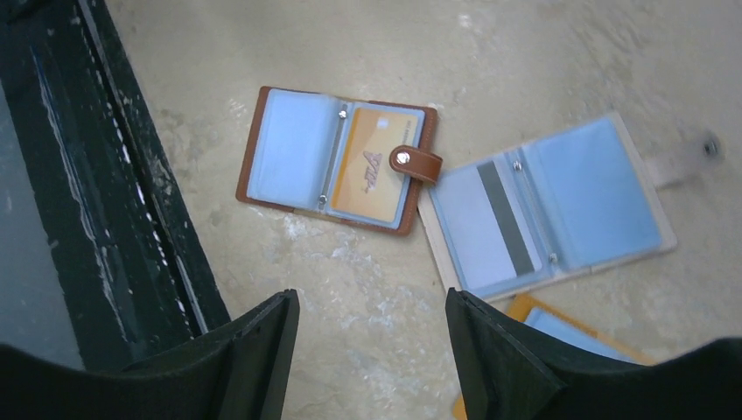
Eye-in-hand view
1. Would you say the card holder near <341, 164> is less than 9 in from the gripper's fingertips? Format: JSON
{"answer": true}
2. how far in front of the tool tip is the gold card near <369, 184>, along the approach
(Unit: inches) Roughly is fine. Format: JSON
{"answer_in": 6}
